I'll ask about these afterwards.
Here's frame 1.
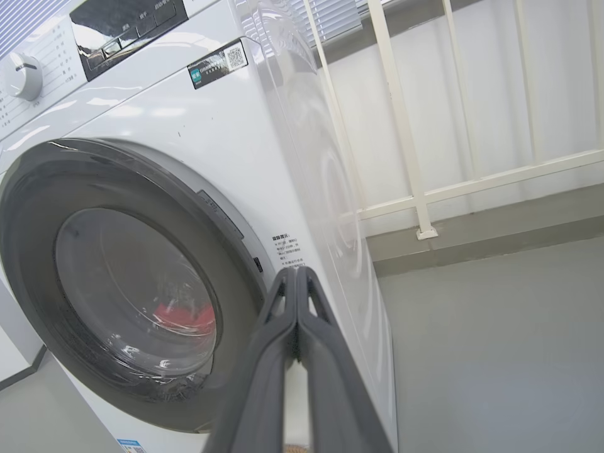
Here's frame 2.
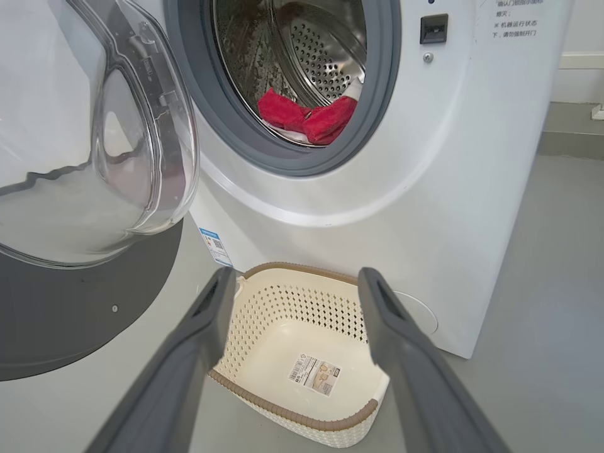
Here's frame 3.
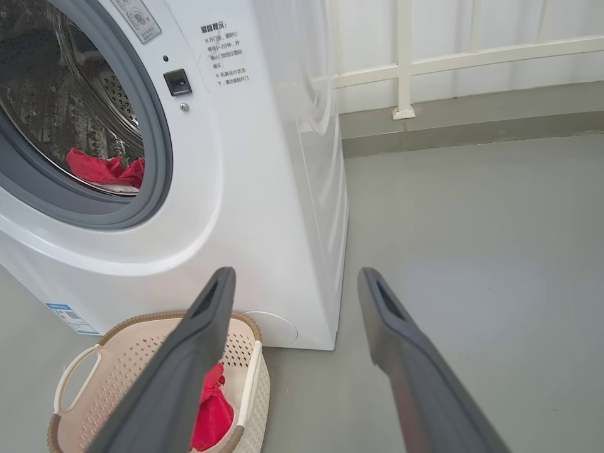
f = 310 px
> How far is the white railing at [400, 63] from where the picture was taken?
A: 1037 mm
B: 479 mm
A
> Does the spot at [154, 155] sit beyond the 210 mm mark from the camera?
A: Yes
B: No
A
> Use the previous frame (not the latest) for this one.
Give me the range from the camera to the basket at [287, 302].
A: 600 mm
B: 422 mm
A
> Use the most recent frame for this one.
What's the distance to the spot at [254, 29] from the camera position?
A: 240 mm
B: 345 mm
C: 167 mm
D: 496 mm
A
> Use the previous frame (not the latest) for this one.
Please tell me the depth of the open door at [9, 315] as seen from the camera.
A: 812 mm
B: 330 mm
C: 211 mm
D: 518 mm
C
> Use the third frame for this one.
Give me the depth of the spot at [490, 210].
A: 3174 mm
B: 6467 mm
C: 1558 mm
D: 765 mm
D
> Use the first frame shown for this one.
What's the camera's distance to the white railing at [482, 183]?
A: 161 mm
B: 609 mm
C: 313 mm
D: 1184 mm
D
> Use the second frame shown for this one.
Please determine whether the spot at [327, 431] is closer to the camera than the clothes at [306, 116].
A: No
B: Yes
B
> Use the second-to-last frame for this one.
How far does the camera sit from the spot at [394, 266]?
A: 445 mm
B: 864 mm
A
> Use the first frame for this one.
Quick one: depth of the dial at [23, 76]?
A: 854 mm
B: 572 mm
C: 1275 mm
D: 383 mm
D
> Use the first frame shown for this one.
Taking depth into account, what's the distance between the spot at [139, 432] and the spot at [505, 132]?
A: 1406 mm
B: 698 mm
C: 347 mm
A
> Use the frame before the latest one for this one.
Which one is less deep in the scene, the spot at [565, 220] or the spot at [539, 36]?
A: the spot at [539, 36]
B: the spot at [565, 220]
A
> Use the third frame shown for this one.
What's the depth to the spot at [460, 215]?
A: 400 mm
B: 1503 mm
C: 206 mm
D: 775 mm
D
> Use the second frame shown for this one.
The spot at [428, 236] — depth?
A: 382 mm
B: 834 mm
A
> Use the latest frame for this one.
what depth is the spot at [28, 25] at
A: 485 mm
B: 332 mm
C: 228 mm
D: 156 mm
A
